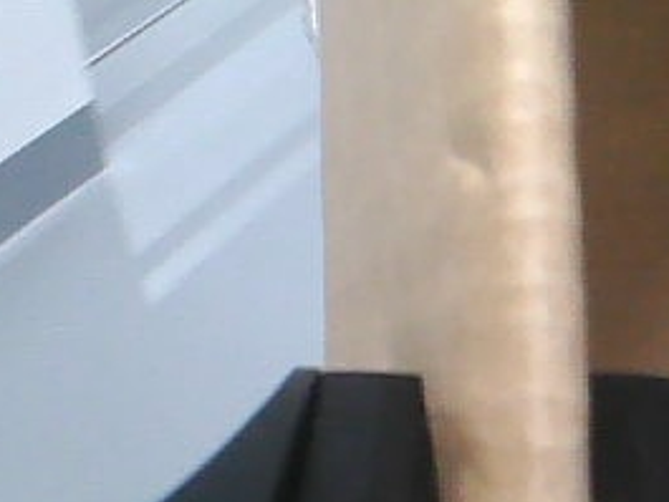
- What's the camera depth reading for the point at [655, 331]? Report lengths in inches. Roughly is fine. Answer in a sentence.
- It's roughly 13 inches from the lens.
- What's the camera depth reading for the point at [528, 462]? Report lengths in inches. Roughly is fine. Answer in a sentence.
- It's 3 inches away.
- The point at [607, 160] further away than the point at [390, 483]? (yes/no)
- Yes
